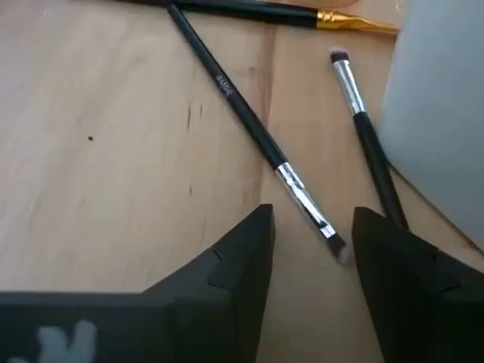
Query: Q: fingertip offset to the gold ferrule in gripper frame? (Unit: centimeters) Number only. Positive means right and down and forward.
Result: 1.1, -7.4, 7.7
